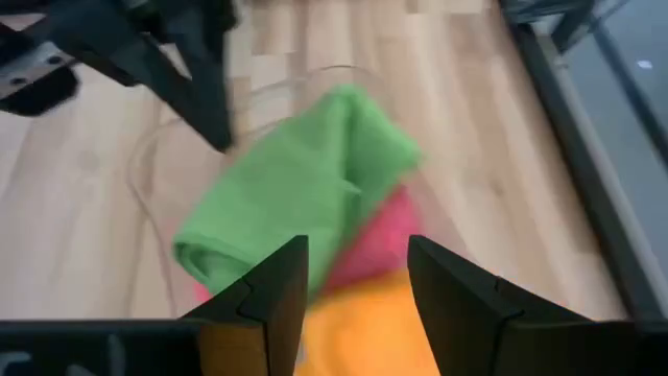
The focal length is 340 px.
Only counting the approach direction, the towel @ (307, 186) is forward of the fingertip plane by 0.087 m.
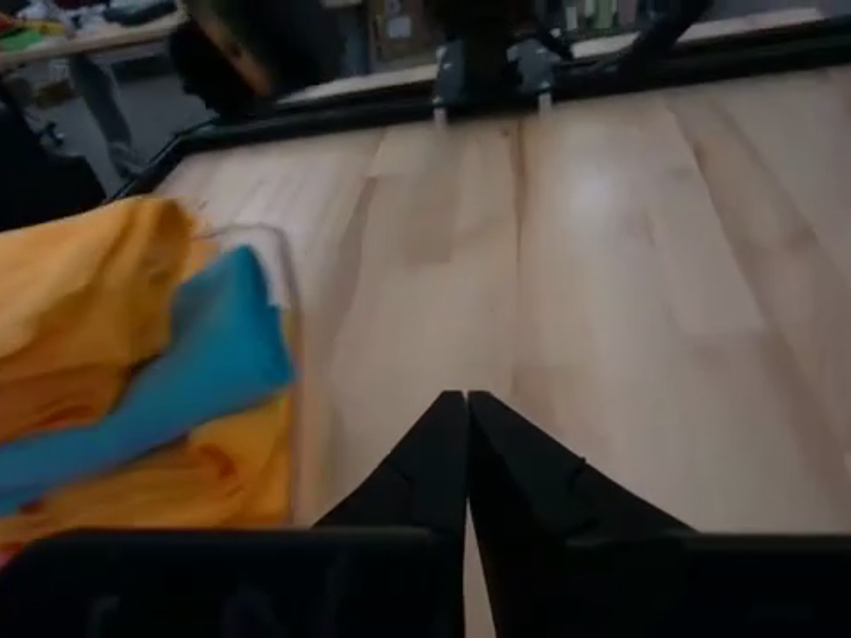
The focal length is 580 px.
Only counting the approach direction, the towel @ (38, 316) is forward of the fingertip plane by 0.093 m.
